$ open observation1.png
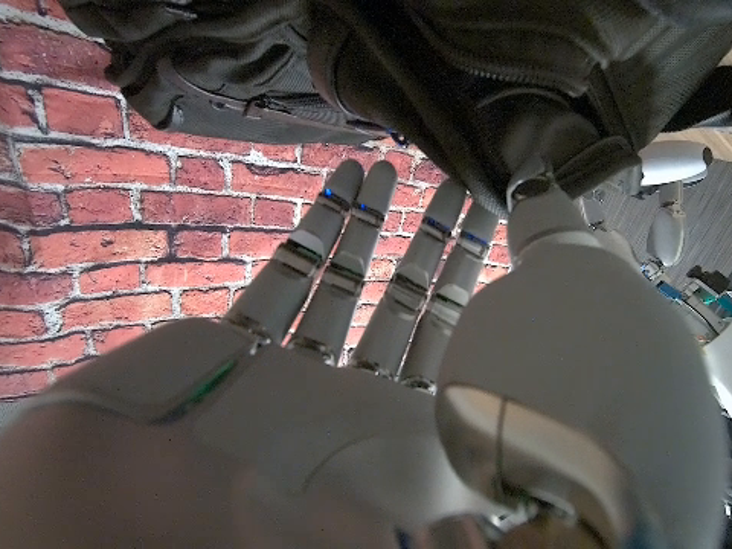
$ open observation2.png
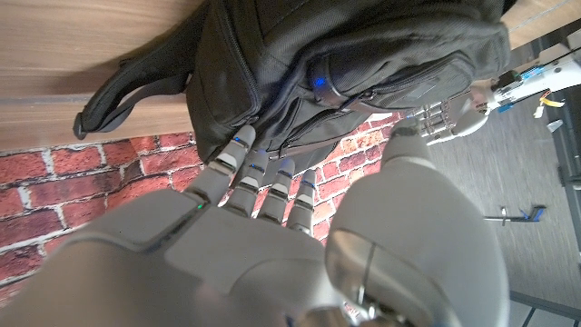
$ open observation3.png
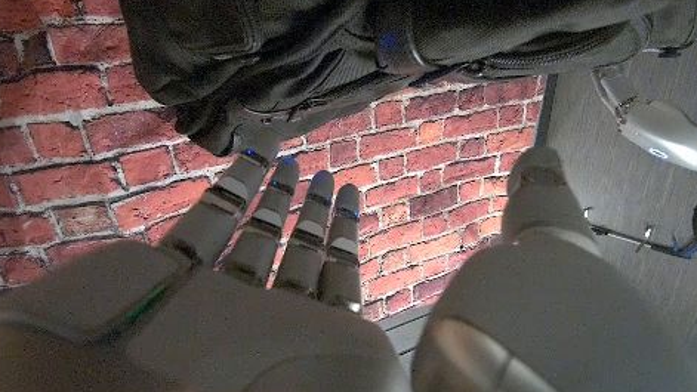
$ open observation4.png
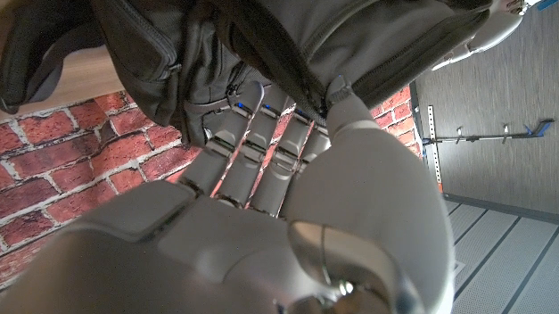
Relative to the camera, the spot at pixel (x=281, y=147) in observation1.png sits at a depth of 0.734 meters.
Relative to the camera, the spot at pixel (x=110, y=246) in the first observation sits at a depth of 0.687 meters.
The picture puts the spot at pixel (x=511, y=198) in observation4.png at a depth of 1.544 meters.
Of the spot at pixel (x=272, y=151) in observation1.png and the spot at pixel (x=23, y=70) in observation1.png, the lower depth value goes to the spot at pixel (x=23, y=70) in observation1.png.
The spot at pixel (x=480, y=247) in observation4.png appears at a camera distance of 1.423 meters.
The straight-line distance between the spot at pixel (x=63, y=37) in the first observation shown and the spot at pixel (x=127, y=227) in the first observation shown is 0.268 meters.
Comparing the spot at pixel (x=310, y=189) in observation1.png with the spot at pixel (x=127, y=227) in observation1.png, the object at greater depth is the spot at pixel (x=310, y=189) in observation1.png.
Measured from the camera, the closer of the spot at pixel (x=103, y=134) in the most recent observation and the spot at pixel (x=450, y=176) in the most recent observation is the spot at pixel (x=103, y=134) in the most recent observation.
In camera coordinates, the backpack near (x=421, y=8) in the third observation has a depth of 0.149 meters.
